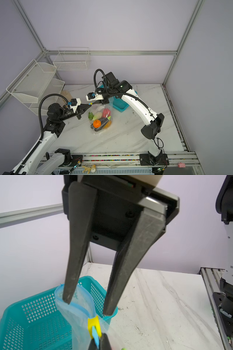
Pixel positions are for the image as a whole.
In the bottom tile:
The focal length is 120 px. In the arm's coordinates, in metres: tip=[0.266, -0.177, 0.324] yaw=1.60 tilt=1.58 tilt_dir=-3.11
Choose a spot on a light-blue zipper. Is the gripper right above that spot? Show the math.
Light-blue zipper: at (96, 337)
Going straight down, the gripper lands at: (99, 342)
Error right in the picture ~ 0.000 m
Error up in the picture ~ -0.004 m
Picture right, in the arm's axes = (cos(yaw), sin(yaw)) = (cos(1.60), sin(1.60)) = (-0.029, 1.000)
Picture up, in the arm's axes = (-sin(yaw), cos(yaw)) = (-1.000, -0.029)
Move = error right * picture right + error up * picture up = 0.000 * (-0.029, 1.000) + (-0.004) * (-1.000, -0.029) = (0.004, 0.000) m
New position = tip + move = (0.266, -0.177) + (0.004, 0.000) = (0.270, -0.177) m
Distance to move = sqrt(0.004**2 + 0.000**2) = 0.004 m
Lined up (within 0.02 m)? 0.004 < 0.02, so yes
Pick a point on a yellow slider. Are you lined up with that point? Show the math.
Yellow slider: at (95, 324)
Going straight down, the gripper lands at: (99, 342)
Error right in the picture ~ -0.001 m
Error up in the picture ~ 0.006 m
Picture right, in the arm's axes = (cos(yaw), sin(yaw)) = (cos(1.60), sin(1.60)) = (-0.029, 1.000)
Picture up, in the arm's axes = (-sin(yaw), cos(yaw)) = (-1.000, -0.029)
Move = error right * picture right + error up * picture up = -0.001 * (-0.029, 1.000) + 0.006 * (-1.000, -0.029) = (-0.006, -0.001) m
New position = tip + move = (0.266, -0.177) + (-0.006, -0.001) = (0.260, -0.178) m
Distance to move = sqrt((-0.006)**2 + (-0.001)**2) = 0.006 m
Lined up (within 0.02 m)? 0.006 < 0.02, so yes
